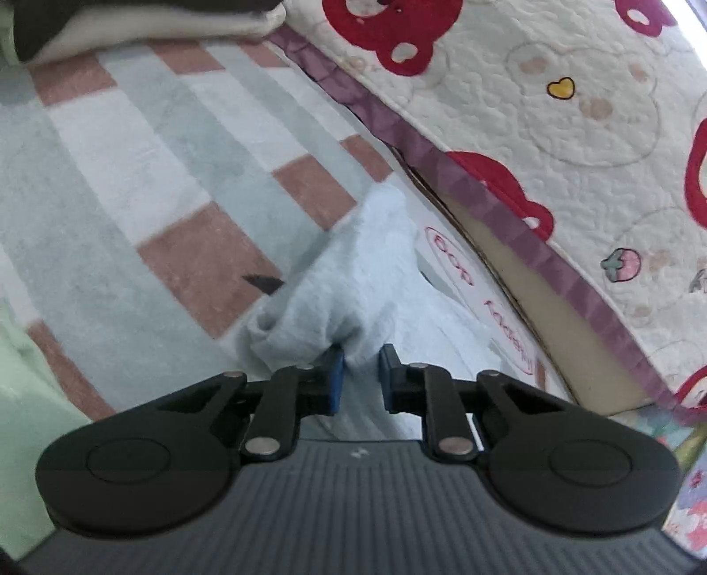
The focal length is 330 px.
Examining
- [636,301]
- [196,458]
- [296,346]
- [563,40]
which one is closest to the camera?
[196,458]

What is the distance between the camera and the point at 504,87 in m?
0.36

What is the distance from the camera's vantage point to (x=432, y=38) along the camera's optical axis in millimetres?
363

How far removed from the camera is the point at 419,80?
0.39 metres

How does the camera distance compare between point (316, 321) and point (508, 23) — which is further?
point (508, 23)

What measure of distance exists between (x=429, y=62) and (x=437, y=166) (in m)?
0.15

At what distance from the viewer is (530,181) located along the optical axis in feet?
1.32

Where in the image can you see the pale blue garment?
(354, 283)

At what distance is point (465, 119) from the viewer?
398mm

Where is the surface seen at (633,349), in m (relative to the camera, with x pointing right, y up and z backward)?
(0.497, -0.125, -0.436)

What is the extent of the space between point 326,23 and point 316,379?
48.4 cm

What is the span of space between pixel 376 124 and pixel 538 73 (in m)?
0.24

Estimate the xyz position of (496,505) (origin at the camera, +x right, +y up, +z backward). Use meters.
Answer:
(0.023, -0.038, -0.043)

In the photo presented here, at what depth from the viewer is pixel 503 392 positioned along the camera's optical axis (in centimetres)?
8.3

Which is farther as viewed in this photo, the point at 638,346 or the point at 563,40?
the point at 638,346

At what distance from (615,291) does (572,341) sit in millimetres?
115

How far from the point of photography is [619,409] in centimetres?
50.5

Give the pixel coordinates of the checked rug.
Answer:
(146, 146)

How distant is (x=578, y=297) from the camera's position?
0.44 metres
